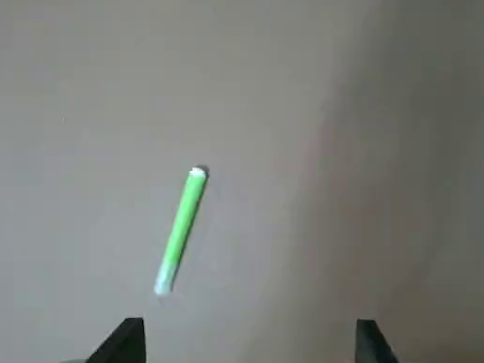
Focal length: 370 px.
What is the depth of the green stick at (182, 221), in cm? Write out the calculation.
Actual size ≈ 13.0 cm
Edge pixels: (161, 295), (199, 168)
Size in the image = √((199 - 161)² + (295 - 168)²) = 133 px
Depth = focal length × actual size / size in the image = 370 × 13.0 / 133 = 36.2 cm
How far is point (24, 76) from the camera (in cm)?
34.0
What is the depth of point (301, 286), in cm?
34.1
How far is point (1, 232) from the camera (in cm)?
36.2
